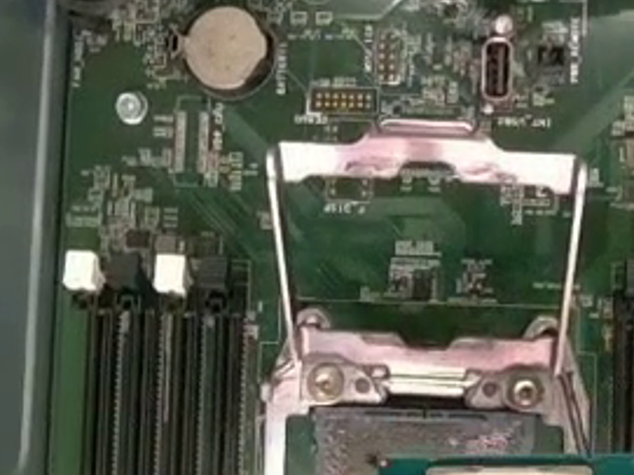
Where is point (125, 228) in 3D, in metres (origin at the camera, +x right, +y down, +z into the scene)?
(-0.045, -0.002, 0.234)

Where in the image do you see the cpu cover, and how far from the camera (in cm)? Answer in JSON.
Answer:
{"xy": [419, 146], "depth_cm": 22.0}

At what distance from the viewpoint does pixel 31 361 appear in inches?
9.03

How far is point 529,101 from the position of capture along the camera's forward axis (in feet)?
0.717

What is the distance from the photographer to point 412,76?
0.224m

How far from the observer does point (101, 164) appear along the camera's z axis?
0.773 feet

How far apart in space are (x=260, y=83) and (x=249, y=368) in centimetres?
6.9

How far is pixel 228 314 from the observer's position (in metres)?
0.225

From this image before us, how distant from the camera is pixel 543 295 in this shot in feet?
0.709

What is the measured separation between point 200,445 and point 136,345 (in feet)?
0.092

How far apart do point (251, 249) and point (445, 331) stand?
0.166 ft

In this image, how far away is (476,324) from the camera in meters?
0.218

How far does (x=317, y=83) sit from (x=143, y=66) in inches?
1.69

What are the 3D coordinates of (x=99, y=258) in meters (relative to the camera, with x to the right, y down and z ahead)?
(-0.049, 0.005, 0.221)

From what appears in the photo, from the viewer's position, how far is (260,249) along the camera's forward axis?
0.748 feet
